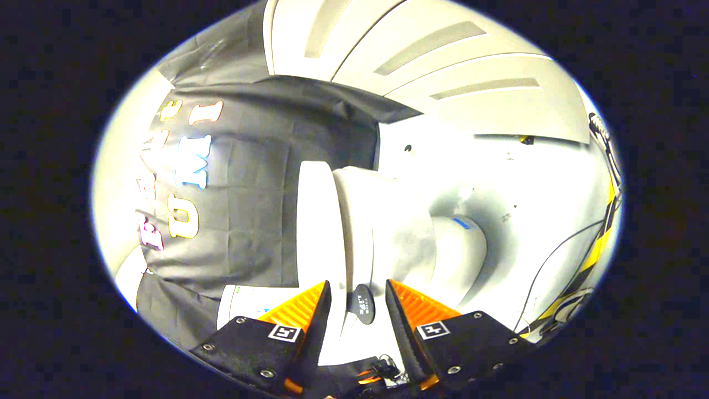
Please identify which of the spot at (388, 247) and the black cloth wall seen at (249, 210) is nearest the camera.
the spot at (388, 247)
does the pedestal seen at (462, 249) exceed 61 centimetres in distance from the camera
no
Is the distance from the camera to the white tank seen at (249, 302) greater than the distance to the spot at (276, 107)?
no
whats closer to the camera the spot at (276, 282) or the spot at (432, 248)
the spot at (432, 248)
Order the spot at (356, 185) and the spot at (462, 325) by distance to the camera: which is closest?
the spot at (462, 325)
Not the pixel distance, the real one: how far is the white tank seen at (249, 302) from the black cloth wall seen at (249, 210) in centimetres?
around 69.6 centimetres
